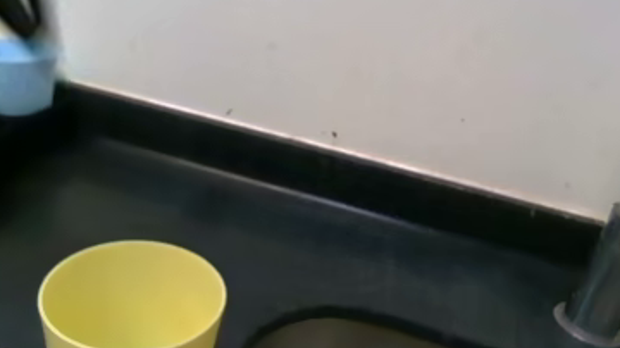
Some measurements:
(1) the camera and the spot at pixel 93,216 more than 90 centimetres apart?
Solution: No
(2) camera to the spot at pixel 4,345 distance pls
Solution: 30.2 centimetres
(3) Quick one: depth of the spot at pixel 390,30?
Solution: 46.6 centimetres
(4) What's the camera's distance to the spot at pixel 496,238?
Solution: 48.8 centimetres
(5) So how far away from us is the spot at pixel 14,104 in this picture?
Solution: 47.5 centimetres
(6) Estimate the true distance between the spot at pixel 92,192 and the spot at pixel 93,216.
Solution: 3.8 centimetres
(7) Give me the depth of the spot at pixel 92,192.
Solution: 46.1 centimetres
